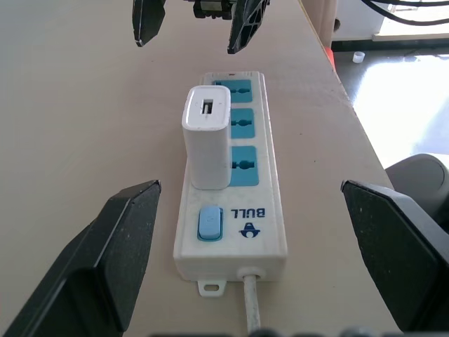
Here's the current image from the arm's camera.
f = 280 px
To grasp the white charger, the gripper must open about one inch.
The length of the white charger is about two inches.
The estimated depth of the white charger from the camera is five inches.
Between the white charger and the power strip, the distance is two inches.
